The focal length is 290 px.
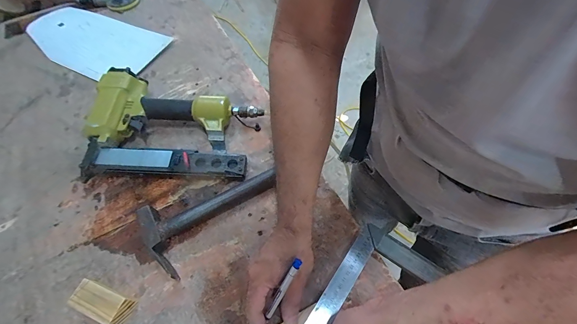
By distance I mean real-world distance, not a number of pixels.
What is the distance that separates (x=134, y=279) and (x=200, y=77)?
0.436 m

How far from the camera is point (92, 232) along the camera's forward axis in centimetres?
46.8

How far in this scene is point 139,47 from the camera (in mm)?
693

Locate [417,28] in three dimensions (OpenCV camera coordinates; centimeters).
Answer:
(9.4, -9.7, 20.8)

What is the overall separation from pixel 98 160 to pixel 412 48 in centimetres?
51.9

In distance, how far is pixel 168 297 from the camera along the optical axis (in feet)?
1.365

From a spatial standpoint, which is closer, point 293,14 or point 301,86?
point 293,14

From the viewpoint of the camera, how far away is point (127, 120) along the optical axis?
0.537 metres

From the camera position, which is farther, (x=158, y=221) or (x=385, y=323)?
(x=158, y=221)

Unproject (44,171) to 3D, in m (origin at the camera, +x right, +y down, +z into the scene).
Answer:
(-0.448, 0.017, 0.524)

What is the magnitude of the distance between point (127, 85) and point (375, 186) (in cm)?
50.8

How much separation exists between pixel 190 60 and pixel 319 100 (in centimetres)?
48.1

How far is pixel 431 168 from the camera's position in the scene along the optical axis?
0.310 metres

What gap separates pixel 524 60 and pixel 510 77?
12 mm

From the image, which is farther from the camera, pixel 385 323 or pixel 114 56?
pixel 114 56

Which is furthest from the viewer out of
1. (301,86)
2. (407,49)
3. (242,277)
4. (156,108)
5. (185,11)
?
(185,11)

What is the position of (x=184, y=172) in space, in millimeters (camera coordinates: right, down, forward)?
(-182, 18, 497)

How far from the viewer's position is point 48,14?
0.797 meters

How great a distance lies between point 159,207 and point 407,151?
40.2 cm

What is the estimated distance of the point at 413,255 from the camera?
1.323 feet

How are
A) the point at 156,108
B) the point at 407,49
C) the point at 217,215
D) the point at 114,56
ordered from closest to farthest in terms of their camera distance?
the point at 407,49 → the point at 217,215 → the point at 156,108 → the point at 114,56

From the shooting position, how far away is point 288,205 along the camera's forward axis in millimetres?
362

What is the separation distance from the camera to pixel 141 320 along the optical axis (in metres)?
0.402
